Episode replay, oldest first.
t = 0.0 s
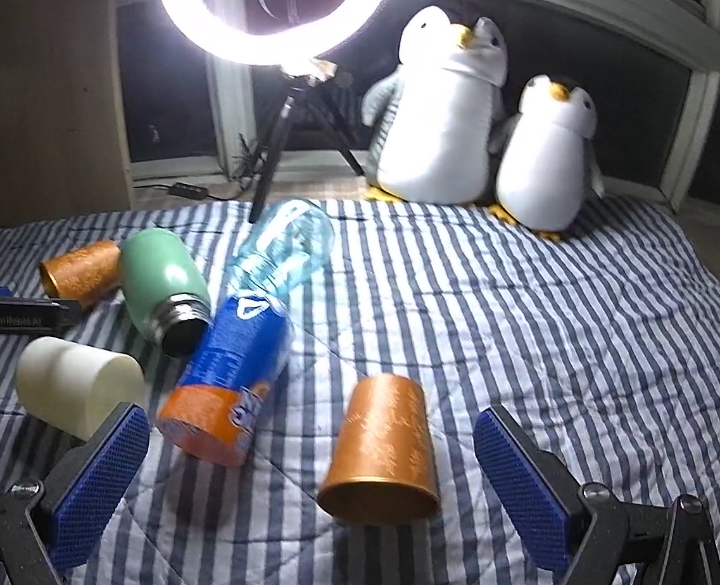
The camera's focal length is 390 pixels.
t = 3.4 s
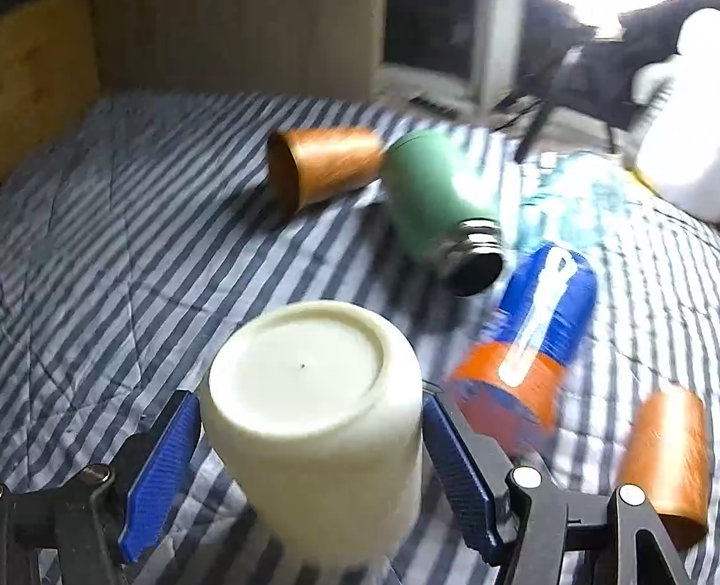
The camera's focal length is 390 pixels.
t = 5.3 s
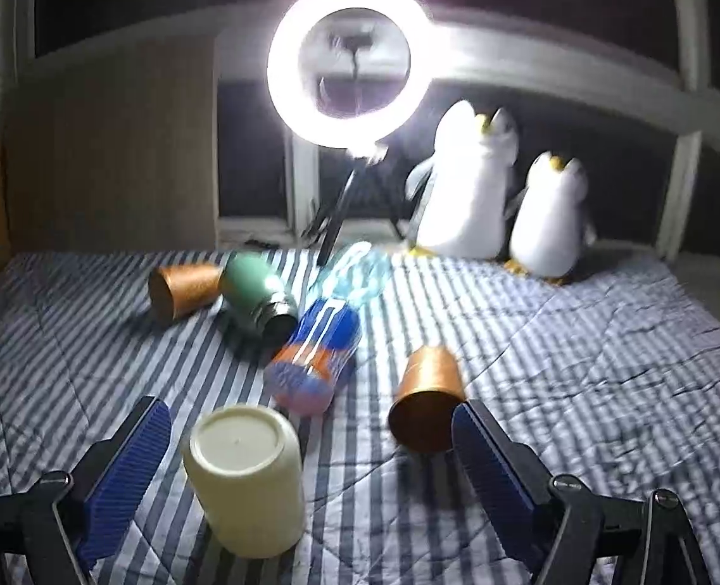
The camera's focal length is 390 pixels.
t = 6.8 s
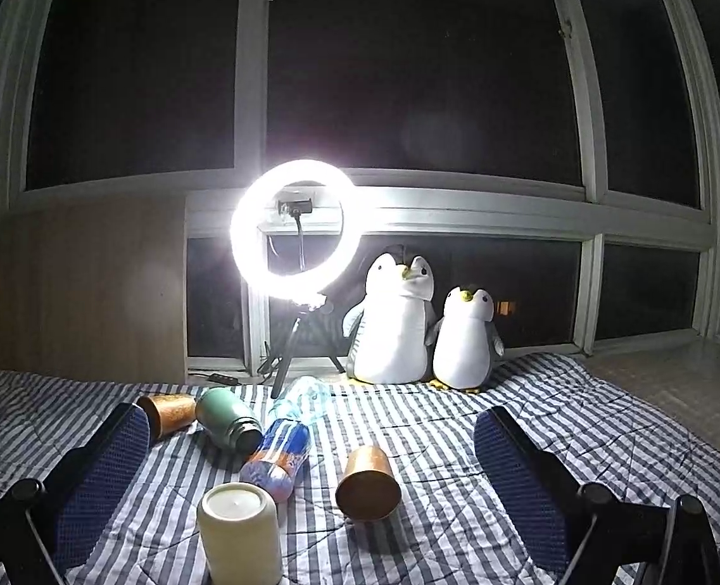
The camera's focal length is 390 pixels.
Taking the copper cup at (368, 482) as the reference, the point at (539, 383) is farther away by 31.9 centimeters.
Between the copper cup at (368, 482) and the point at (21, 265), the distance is 92.7 centimeters.
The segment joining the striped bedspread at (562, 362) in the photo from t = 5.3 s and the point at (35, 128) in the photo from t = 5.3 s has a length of 105.4 centimeters.
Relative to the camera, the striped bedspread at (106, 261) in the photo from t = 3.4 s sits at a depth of 30.3 centimeters.
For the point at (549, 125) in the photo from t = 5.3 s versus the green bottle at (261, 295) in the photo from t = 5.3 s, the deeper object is the point at (549, 125) in the photo from t = 5.3 s.
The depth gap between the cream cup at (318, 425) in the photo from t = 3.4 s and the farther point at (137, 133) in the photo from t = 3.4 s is 35.7 centimeters.
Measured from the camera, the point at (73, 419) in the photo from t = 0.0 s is 21.5 centimeters away.
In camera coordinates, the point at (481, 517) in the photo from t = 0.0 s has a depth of 23.7 centimeters.
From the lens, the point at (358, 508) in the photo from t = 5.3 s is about 27.4 centimeters away.
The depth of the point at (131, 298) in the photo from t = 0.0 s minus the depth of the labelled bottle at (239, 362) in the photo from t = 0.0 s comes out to 5.2 centimeters.
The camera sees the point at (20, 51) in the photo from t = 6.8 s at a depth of 61.5 centimeters.
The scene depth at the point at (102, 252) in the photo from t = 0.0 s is 34.9 centimeters.
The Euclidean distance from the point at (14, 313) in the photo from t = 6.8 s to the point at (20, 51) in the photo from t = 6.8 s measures 74.9 centimeters.
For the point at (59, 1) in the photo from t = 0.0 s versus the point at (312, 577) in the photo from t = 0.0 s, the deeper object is the point at (59, 1) in the photo from t = 0.0 s.
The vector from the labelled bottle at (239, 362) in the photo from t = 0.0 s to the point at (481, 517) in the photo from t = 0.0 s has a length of 20.7 centimeters.
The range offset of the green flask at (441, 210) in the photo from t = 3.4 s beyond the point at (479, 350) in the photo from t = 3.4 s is 5.9 centimeters.
